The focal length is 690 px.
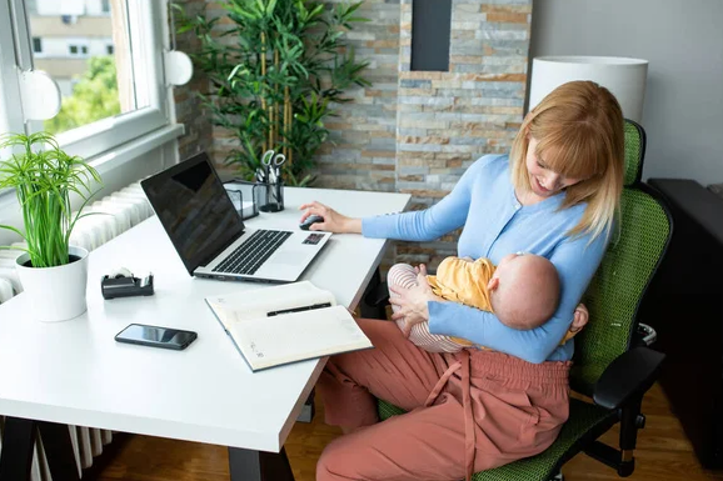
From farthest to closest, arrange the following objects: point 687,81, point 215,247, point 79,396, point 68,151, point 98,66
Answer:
point 687,81 → point 98,66 → point 68,151 → point 215,247 → point 79,396

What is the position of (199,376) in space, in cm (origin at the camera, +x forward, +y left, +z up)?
(121, 28, -24)

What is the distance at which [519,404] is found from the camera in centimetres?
141

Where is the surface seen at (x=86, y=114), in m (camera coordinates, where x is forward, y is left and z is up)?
(2.42, 0.97, 0.45)

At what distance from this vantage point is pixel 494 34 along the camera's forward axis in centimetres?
288

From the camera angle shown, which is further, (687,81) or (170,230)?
(687,81)

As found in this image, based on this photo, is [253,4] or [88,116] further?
[253,4]

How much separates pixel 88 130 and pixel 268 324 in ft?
4.38

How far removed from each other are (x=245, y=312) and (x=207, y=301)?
12 centimetres

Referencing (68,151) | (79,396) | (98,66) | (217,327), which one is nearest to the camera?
(79,396)

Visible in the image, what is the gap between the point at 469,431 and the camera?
4.43 ft

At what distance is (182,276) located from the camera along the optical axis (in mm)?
1648

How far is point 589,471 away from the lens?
7.02ft

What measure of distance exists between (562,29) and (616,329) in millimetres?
1990

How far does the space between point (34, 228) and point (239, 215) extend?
68 cm

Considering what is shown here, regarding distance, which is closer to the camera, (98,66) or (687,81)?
(98,66)

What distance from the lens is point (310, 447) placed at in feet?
7.28

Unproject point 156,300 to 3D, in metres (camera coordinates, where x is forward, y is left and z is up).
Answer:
(1.52, 0.45, -0.13)

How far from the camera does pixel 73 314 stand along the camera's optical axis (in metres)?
1.43

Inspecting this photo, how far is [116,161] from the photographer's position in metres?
2.35

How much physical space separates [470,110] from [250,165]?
3.45 ft

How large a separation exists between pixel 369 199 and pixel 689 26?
5.87 feet

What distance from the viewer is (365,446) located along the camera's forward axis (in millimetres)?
1365
